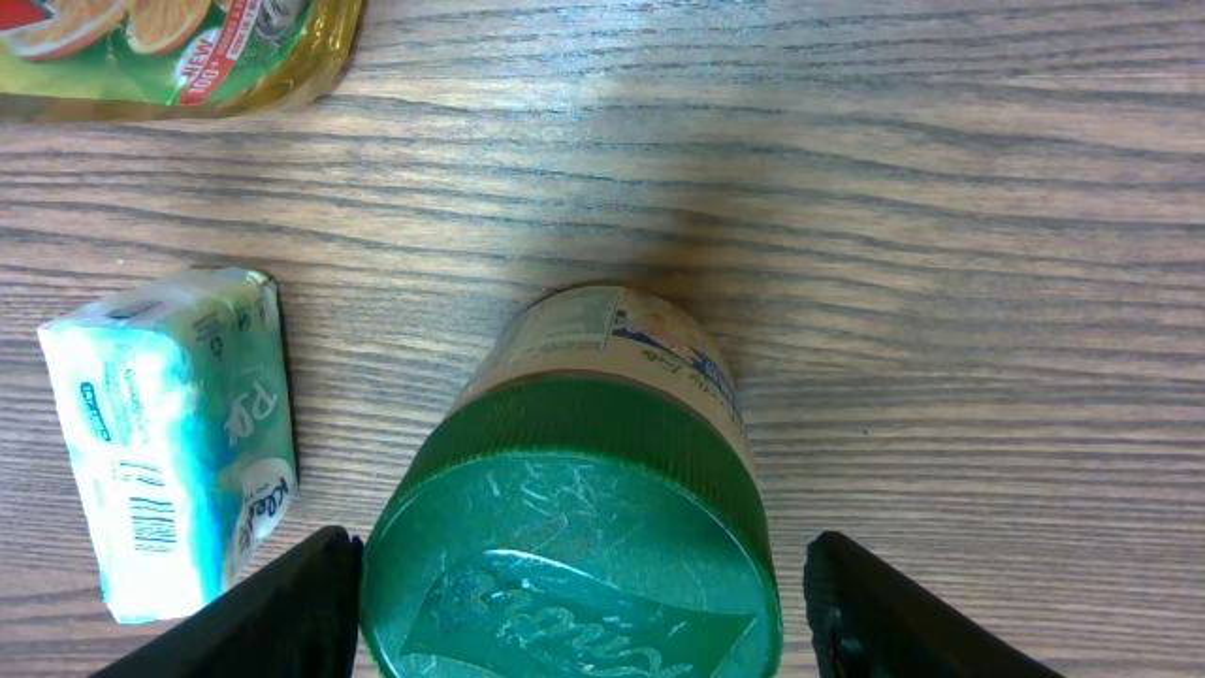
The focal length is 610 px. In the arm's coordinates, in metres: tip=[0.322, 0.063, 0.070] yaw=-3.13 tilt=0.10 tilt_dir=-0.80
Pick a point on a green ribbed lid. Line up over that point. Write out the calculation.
Green ribbed lid: pixel (567, 554)
Where the gripper would land: (595, 560)
Offset right in the picture ≈ -0.003 m
Offset up in the picture ≈ 0.010 m
Picture right, in the arm's axes = (cos(yaw), sin(yaw)) = (cos(-3.13), sin(-3.13)) = (-1.000, -0.012)
Picture up, in the arm's axes = (-sin(yaw), cos(yaw)) = (0.012, -1.000)
Move = offset right × picture right + offset up × picture up = -0.003 × (-1.000, -0.012) + 0.010 × (0.012, -1.000) = (0.003, -0.010) m
Goal = tip + move = (0.322, 0.063) + (0.003, -0.010) = (0.325, 0.053) m
Length of the move = √(0.003² + (-0.010)²) = 0.010 m
Lined up before the move (within 0.02 m)? 0.010 < 0.02, so yes
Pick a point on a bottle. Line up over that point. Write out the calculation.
Bottle: pixel (106, 59)
Where the gripper would land: (595, 560)
Offset right in the picture ≈ -0.073 m
Offset up in the picture ≈ 0.073 m
Picture right, in the arm's axes = (cos(yaw), sin(yaw)) = (cos(-3.13), sin(-3.13)) = (-1.000, -0.012)
Picture up, in the arm's axes = (-sin(yaw), cos(yaw)) = (0.012, -1.000)
Move = offset right × picture right + offset up × picture up = -0.073 × (-1.000, -0.012) + 0.073 × (0.012, -1.000) = (0.074, -0.072) m
Goal = tip + move = (0.322, 0.063) + (0.074, -0.072) = (0.396, -0.009) m
Length of the move = √(0.074² + (-0.072)²) = 0.103 m
Lined up before the move (within 0.02 m)? 0.103 ≥ 0.02, so no
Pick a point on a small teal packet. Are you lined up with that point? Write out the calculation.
Small teal packet: pixel (164, 358)
Where the gripper would land: (595, 560)
Offset right in the picture ≈ -0.094 m
Offset up in the picture ≈ 0.016 m
Picture right, in the arm's axes = (cos(yaw), sin(yaw)) = (cos(-3.13), sin(-3.13)) = (-1.000, -0.012)
Picture up, in the arm's axes = (-sin(yaw), cos(yaw)) = (0.012, -1.000)
Move = offset right × picture right + offset up × picture up = -0.094 × (-1.000, -0.012) + 0.016 × (0.012, -1.000) = (0.094, -0.015) m
Goal = tip + move = (0.322, 0.063) + (0.094, -0.015) = (0.416, 0.048) m
Length of the move = √(0.094² + (-0.015)²) = 0.095 m
Lined up (within 0.02 m)? 0.095 ≥ 0.02, so no
